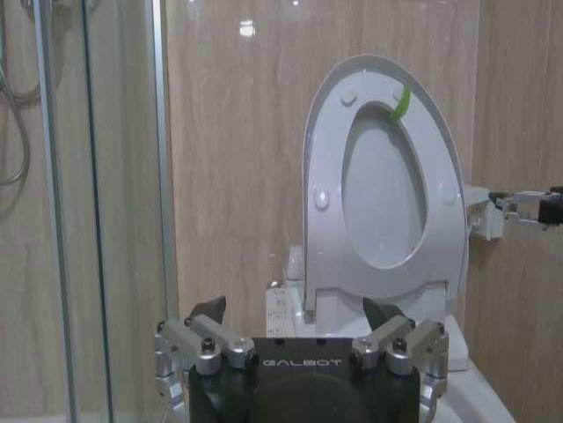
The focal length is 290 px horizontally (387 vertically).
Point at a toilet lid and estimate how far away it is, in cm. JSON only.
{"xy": [385, 231], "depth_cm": 73.0}
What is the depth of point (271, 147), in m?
0.971
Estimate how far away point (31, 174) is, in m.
0.972
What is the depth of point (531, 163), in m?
0.837
